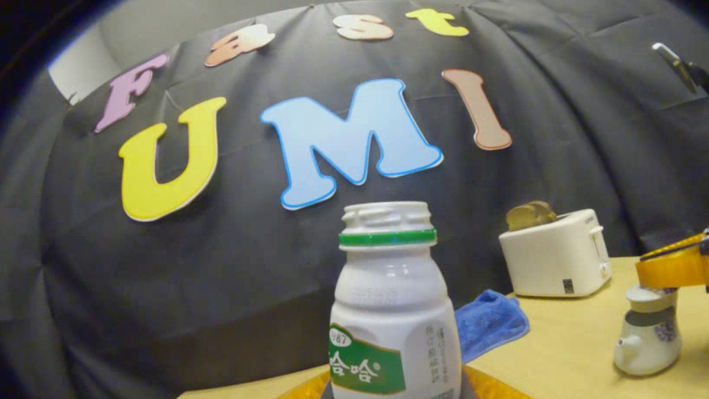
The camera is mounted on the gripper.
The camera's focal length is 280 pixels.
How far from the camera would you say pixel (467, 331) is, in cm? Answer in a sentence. From the viewpoint of this photo, pixel (467, 331) is 35.4cm away.
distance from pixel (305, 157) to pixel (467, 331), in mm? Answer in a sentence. Measured point to point, pixel (305, 157) and pixel (467, 331) are 487mm apart.
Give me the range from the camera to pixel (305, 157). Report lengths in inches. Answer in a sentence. From the lens, pixel (305, 157) is about 23.0in away.
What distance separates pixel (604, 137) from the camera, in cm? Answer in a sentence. Pixel (604, 137) lies at roughly 62.3cm from the camera.
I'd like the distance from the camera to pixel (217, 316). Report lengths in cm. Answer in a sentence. The camera is separated from pixel (217, 316) by 48.0cm.
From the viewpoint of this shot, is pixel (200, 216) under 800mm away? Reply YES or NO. YES
